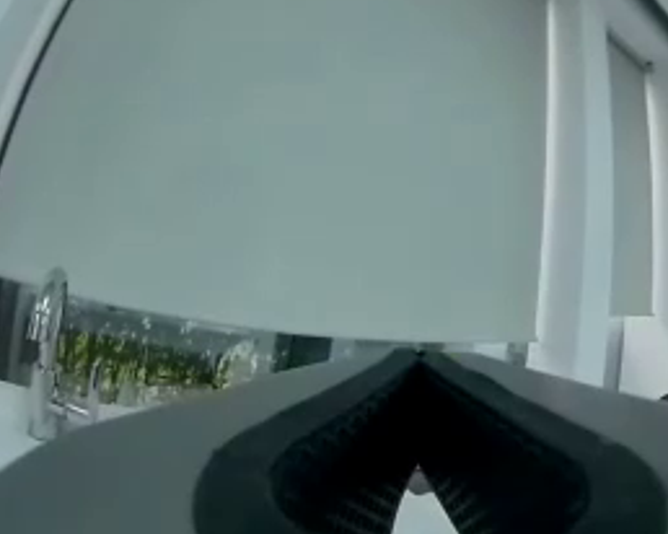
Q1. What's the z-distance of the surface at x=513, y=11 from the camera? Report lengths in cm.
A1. Roughly 116.6 cm

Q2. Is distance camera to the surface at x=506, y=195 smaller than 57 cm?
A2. No

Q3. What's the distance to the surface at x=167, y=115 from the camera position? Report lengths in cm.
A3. Roughly 77.0 cm

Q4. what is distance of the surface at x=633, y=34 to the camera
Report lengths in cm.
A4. Roughly 146.2 cm

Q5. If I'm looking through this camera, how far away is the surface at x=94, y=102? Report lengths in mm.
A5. Roughly 711 mm

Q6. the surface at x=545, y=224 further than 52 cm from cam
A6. Yes

